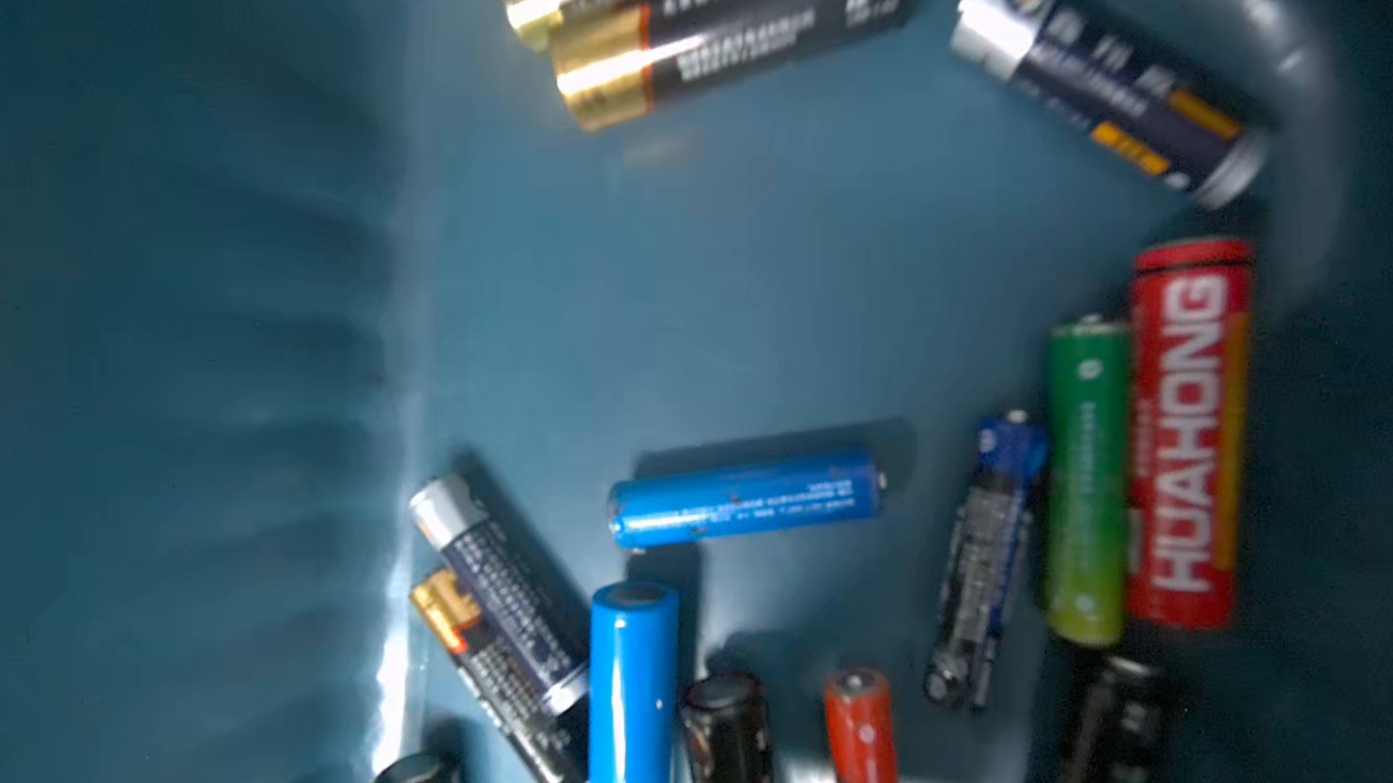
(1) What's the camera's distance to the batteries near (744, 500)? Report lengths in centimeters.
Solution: 9.8 cm.
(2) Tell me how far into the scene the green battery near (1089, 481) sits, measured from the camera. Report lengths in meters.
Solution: 0.093 m.
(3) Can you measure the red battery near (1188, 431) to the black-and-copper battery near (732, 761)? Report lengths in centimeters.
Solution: 7.9 cm.
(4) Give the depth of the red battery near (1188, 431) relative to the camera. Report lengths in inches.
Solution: 3.4 in.
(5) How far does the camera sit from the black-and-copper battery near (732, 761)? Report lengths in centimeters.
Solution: 10.2 cm.
